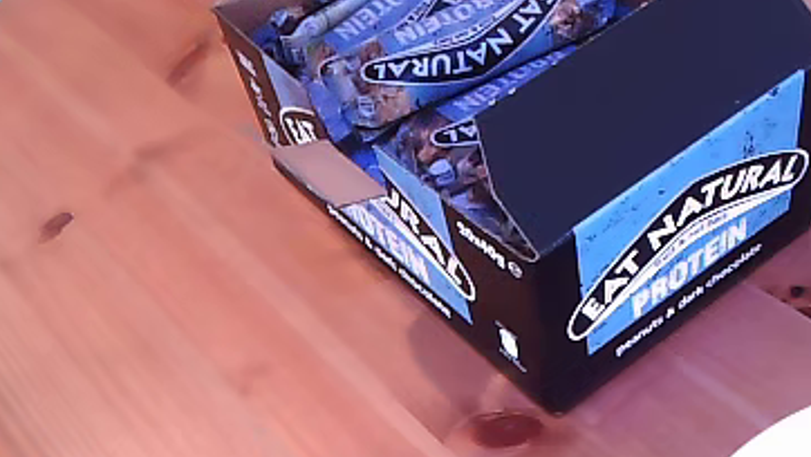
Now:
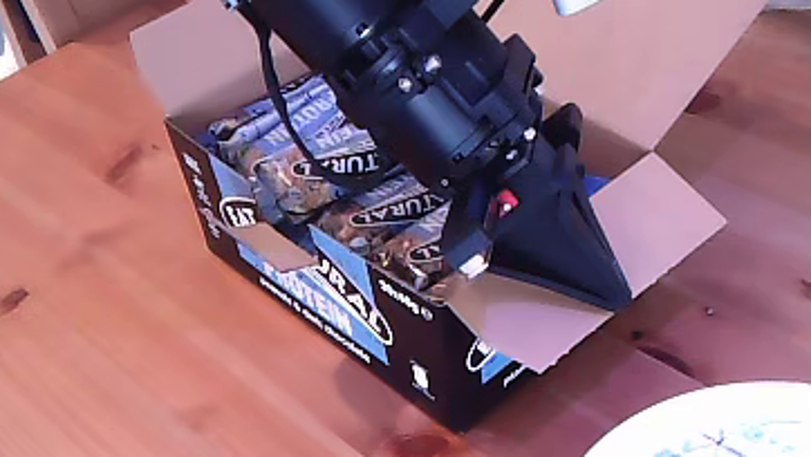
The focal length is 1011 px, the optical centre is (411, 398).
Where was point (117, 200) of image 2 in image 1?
[178, 106]
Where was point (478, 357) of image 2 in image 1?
[583, 322]
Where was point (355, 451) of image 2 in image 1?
[427, 431]
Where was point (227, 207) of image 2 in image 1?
[286, 119]
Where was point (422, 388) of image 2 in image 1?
[511, 357]
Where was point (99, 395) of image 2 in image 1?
[138, 345]
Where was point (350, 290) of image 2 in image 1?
[424, 230]
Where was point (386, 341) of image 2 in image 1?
[468, 296]
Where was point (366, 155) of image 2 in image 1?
[455, 53]
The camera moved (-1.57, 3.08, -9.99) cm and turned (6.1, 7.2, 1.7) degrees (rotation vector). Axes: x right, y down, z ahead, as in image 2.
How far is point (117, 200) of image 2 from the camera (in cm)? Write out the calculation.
Match in image 1: (178, 106)
Lens distortion: small
Without the rotation = (178, 106) rotated by (-6.1, -7.2, -1.7) degrees = (40, 220)
Disparity in x = 40 - 117 = -77 px
Pixels from centre = 40 - 411 = -371 px
Depth = (focal length * move right - pixels from centre * move ahead) / disparity = (1011 * (-1.57) - (-371) * (-9.99)) / (-77) = (-1587.27 - 3706.29) / (-77) = -5293.56 / (-77) = 68.7 cm
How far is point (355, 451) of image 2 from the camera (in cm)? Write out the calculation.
Match in image 1: (427, 431)
Lens distortion: small
Without the rotation = (427, 431) rotated by (-6.1, -7.2, -1.7) degrees = (302, 542)
Disparity in y = 542 - 451 = 91 px
Pixels from centre = 542 - 398 = 144 px
Depth = (focal length * move down - pixels from centre * move ahead) / disparity = (1011 * 3.08 - 144 * (-9.99)) / 91 = (3113.88 - (-1438.56)) / 91 = 4552.44 / 91 = 50.0 cm
